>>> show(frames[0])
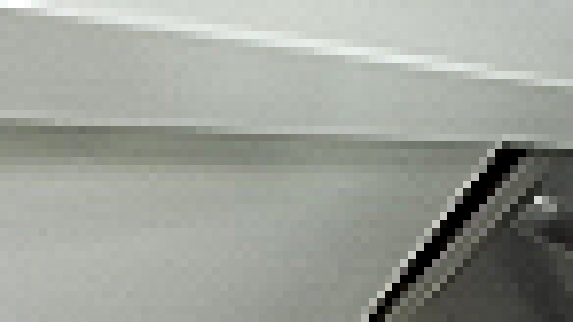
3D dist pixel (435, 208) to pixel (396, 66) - 159 millimetres
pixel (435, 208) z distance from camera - 407 millimetres
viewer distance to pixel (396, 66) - 268 millimetres
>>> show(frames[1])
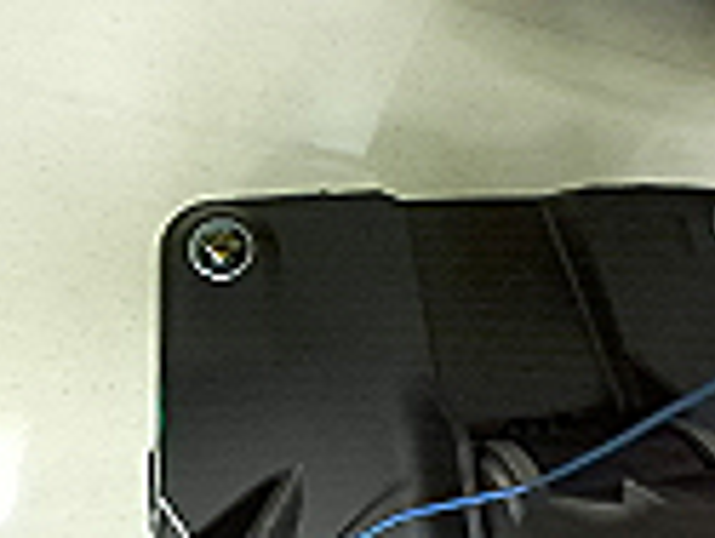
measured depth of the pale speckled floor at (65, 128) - 762 millimetres
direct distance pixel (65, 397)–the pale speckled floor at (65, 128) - 381 millimetres
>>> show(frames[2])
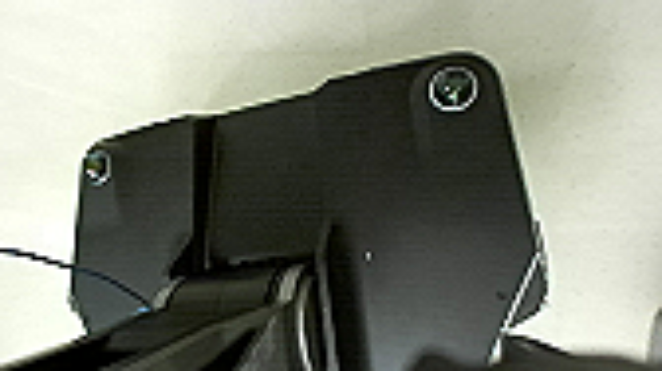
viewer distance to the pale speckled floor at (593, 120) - 604 millimetres
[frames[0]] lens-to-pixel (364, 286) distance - 447 millimetres
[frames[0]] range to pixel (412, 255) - 441 millimetres
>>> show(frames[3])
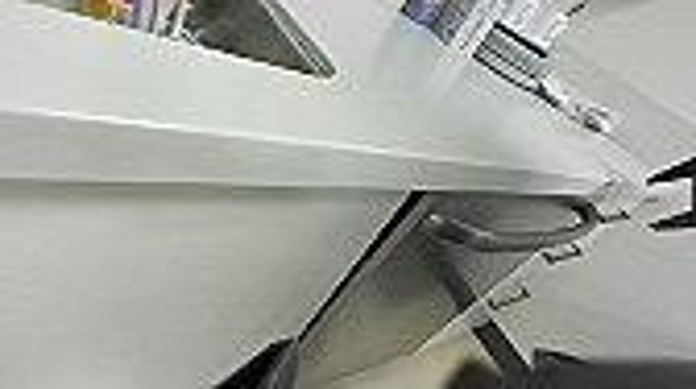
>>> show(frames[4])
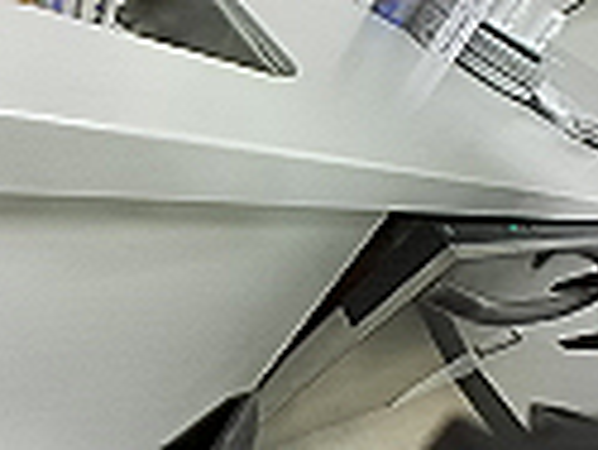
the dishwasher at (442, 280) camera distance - 438 millimetres
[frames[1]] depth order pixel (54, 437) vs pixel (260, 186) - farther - pixel (260, 186)
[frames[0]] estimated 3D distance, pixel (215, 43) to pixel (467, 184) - 226 millimetres
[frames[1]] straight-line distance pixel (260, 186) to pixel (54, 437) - 431 millimetres
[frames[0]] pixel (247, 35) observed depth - 225 millimetres
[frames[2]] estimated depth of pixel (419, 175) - 406 millimetres
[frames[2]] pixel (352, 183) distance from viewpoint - 423 millimetres
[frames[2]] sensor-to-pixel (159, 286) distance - 485 millimetres
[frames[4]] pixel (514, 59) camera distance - 950 millimetres
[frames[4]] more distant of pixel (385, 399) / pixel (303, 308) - pixel (385, 399)
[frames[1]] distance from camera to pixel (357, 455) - 413 millimetres
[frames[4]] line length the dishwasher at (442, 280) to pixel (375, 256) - 73 millimetres
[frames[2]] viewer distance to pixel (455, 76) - 406 millimetres
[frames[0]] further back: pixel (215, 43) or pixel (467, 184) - pixel (467, 184)
